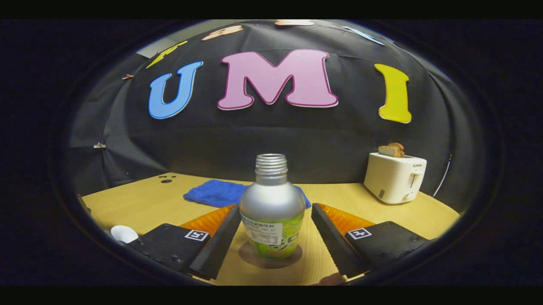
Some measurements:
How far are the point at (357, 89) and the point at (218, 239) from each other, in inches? Roughly 20.2 inches.
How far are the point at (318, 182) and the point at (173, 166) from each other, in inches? Roughly 24.8 inches.
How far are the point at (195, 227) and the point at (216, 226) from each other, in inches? Roughly 0.7 inches.
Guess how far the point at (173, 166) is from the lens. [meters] 0.511 meters.
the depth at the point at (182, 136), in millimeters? Somewhere near 470 millimeters.
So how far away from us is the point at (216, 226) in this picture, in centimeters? I'd estimate 9.4 centimeters.
